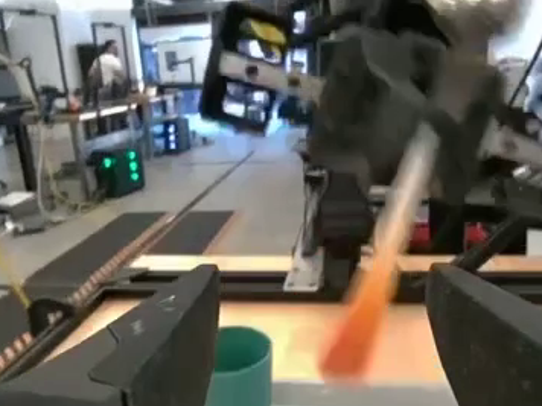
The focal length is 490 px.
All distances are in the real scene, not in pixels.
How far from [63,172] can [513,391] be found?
5.628m

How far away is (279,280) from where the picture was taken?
774mm

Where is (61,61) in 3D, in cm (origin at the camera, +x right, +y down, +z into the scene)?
(-232.1, -156.9, 550.1)

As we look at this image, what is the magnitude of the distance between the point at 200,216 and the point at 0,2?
3573 mm

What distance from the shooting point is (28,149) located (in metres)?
4.916

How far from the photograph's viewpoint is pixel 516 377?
72 mm

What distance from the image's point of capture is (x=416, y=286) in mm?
707

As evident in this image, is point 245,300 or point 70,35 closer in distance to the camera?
point 245,300

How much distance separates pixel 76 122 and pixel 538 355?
5457 mm

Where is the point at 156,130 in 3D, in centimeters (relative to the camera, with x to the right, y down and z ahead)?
(-140.4, -89.2, 606.8)

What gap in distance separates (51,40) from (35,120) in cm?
127.5

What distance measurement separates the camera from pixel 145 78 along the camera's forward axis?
5868 millimetres

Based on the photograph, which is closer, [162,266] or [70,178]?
[162,266]

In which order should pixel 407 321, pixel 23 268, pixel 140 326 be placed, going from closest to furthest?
pixel 140 326
pixel 407 321
pixel 23 268

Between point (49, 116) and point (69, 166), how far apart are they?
58.4cm

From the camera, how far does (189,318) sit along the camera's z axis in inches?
3.21

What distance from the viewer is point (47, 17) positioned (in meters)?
5.523

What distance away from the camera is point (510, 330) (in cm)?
7.3

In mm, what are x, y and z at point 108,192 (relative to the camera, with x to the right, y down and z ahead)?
(-1673, -108, 5119)

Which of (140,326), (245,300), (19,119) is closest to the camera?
(140,326)

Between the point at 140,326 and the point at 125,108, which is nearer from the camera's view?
the point at 140,326

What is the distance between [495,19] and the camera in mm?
220

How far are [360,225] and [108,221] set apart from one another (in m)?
3.903
